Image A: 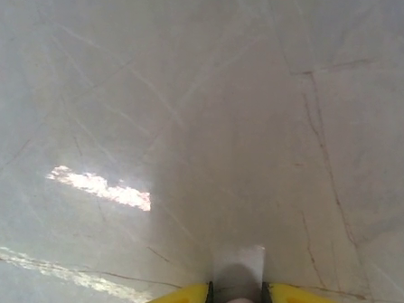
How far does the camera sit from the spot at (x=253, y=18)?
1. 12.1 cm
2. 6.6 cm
2
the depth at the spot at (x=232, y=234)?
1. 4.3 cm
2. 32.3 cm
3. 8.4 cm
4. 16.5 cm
3
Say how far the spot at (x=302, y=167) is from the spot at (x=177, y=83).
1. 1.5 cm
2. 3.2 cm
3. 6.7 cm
2
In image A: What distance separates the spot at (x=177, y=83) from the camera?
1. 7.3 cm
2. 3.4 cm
1
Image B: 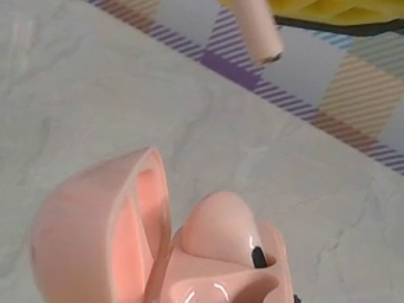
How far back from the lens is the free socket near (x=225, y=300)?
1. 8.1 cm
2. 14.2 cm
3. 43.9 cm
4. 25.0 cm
1
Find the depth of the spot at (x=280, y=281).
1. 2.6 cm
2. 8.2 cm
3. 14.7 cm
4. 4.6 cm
2
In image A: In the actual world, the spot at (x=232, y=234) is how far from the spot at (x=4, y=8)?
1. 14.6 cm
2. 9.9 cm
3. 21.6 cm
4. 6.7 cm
4
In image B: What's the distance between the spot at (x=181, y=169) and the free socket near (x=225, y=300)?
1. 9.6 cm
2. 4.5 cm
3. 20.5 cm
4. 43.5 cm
4
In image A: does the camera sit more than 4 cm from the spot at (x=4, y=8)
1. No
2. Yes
2
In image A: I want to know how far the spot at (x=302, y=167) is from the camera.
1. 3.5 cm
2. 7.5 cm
2
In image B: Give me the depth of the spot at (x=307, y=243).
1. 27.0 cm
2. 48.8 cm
2
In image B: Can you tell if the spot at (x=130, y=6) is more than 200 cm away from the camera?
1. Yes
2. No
2
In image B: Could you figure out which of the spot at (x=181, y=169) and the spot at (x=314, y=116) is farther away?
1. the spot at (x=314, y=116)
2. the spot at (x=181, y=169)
1
